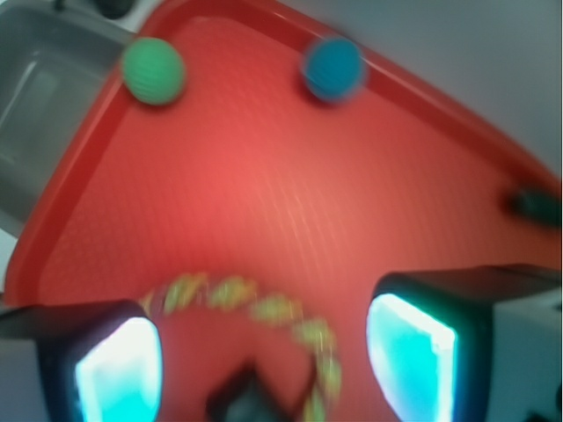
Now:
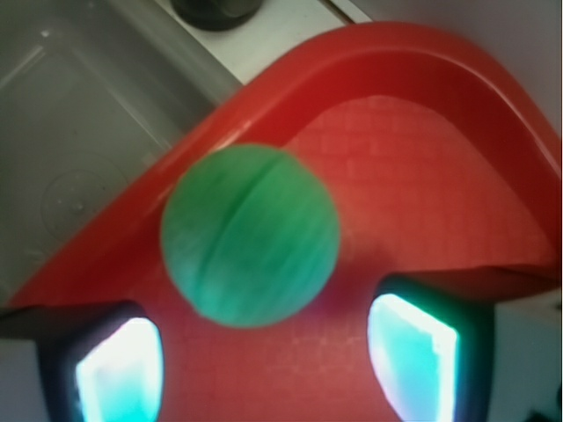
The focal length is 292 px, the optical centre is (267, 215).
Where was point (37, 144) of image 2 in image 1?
[51, 109]
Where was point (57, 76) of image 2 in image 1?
[50, 72]
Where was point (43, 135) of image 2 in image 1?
[53, 104]
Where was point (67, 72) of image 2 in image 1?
[54, 68]
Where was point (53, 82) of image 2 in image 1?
[49, 76]
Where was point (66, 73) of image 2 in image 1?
[54, 69]
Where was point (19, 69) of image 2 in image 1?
[27, 76]
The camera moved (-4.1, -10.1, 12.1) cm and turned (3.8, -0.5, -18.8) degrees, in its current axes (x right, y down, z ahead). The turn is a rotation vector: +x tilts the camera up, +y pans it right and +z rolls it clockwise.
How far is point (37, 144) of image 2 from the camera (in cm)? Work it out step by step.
In image 1: (51, 109)
Lens distortion: too large to triangulate
Depth ~ 13.4 cm
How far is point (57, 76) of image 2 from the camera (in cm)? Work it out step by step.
In image 1: (50, 72)
Lens distortion: too large to triangulate
Depth ~ 13.5 cm
